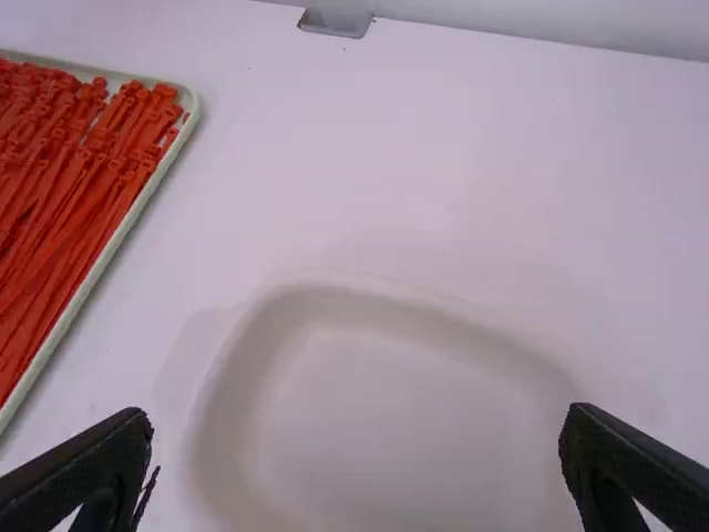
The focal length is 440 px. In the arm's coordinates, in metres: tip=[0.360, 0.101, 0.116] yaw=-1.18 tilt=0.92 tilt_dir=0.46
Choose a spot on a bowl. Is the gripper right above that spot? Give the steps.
Bowl: at (388, 410)
Spot straight below the gripper: (389, 463)
Error right in the picture ≈ 0.000 m
Error up in the picture ≈ 0.027 m
Picture right, in the arm's axes = (cos(yaw), sin(yaw)) = (cos(-1.18), sin(-1.18)) = (0.381, -0.925)
Picture up, in the arm's axes = (-sin(yaw), cos(yaw)) = (0.925, 0.381)
Move = error right × picture right + error up × picture up = 0.000 × (0.381, -0.925) + 0.027 × (0.925, 0.381) = (0.025, 0.010) m
Goal = tip + move = (0.360, 0.101) + (0.025, 0.010) = (0.385, 0.111) m
Length of the move = √(0.025² + 0.010²) = 0.027 m
Lined up (within 0.02 m)? 0.027 ≥ 0.02, so no
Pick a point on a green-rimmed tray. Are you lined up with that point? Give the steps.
Green-rimmed tray: at (191, 109)
Spot straight below the gripper: (389, 463)
Error right in the picture ≈ -0.149 m
Error up in the picture ≈ 0.263 m
Picture right, in the arm's axes = (cos(yaw), sin(yaw)) = (cos(-1.18), sin(-1.18)) = (0.381, -0.925)
Picture up, in the arm's axes = (-sin(yaw), cos(yaw)) = (0.925, 0.381)
Move = error right × picture right + error up × picture up = -0.149 × (0.381, -0.925) + 0.263 × (0.925, 0.381) = (0.187, 0.238) m
Goal = tip + move = (0.360, 0.101) + (0.187, 0.238) = (0.547, 0.339) m
Length of the move = √(0.187² + 0.238²) = 0.303 m
Lined up (within 0.02 m)? 0.303 ≥ 0.02, so no
